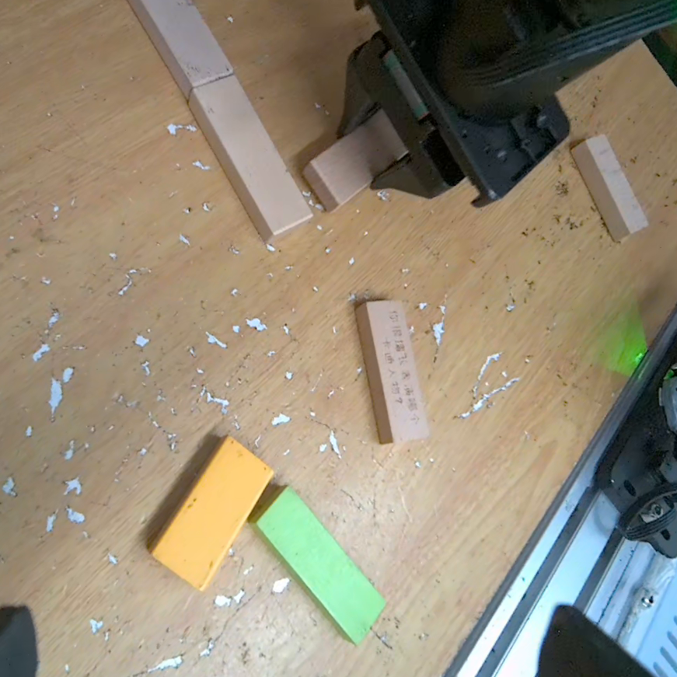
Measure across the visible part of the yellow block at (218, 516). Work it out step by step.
Real size ≈ 2.8 cm
Edge pixels: (188, 496), (239, 530)
Size in the image = √((239 − 188)² + (530 − 496)²) = 61 px
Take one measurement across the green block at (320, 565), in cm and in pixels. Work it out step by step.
Real size ≈ 7.5 cm
Edge pixels: (270, 504), (371, 626)
Size in the image = √((371 − 270)² + (626 − 504)²) = 158 px
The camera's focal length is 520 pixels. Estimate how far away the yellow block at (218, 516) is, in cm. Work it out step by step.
Depth = focal length × real size ÷ size in the image = 520 × 2.8 ÷ 61 = 23.9 cm
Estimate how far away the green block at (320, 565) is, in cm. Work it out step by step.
Depth = focal length × real size ÷ size in the image = 520 × 7.5 ÷ 158 = 24.7 cm
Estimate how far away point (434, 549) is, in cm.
29.0
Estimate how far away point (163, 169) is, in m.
0.285
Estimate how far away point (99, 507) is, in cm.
23.7
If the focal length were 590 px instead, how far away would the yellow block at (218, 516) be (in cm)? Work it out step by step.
Depth = focal length × real size ÷ size in the image = 590 × 2.8 ÷ 61 = 27.1 cm
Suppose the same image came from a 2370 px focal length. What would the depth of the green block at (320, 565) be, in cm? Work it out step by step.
Depth = focal length × real size ÷ size in the image = 2370 × 7.5 ÷ 158 = 112.5 cm
